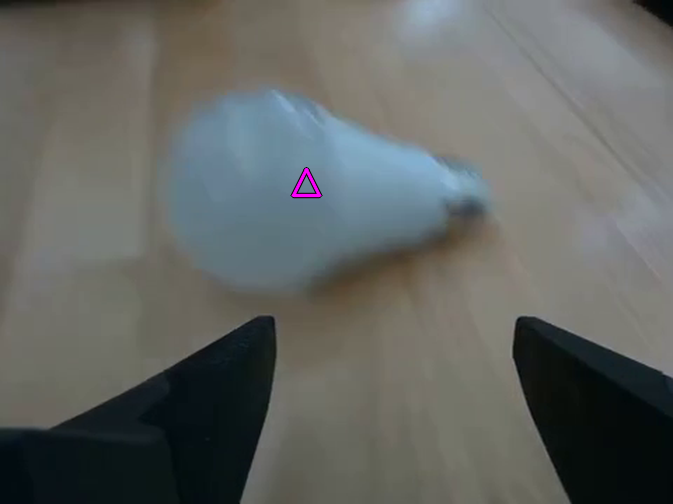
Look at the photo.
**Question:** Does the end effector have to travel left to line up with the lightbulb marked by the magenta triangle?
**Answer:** yep

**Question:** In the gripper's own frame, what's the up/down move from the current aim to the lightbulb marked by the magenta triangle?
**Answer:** 2.9cm up

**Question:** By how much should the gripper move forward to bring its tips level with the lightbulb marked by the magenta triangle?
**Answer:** approx. 3.3cm

